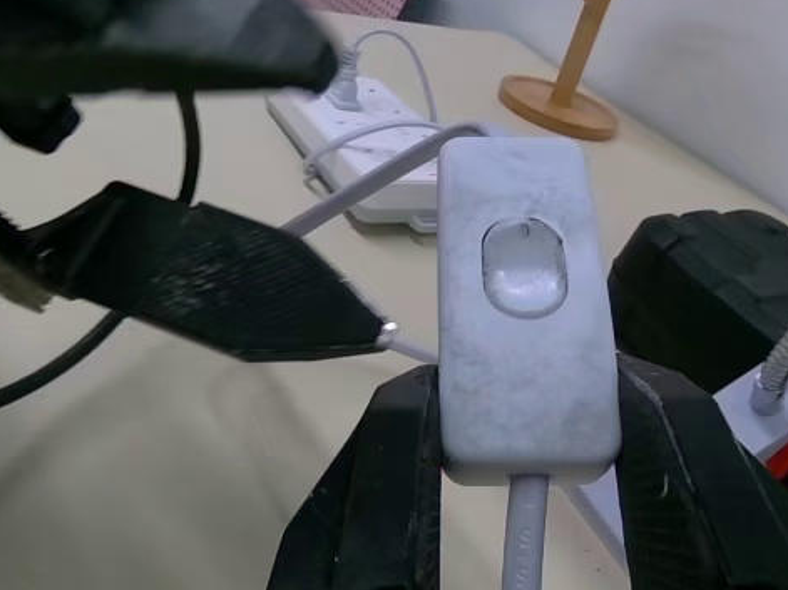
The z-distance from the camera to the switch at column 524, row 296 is 93 millimeters.
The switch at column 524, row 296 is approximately 12 millimeters in width.
